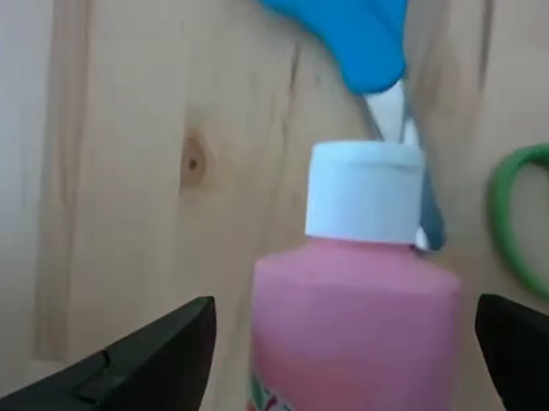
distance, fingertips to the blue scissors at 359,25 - 7.8 centimetres
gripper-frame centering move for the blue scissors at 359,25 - 0.4 centimetres to the right, 7.1 centimetres up
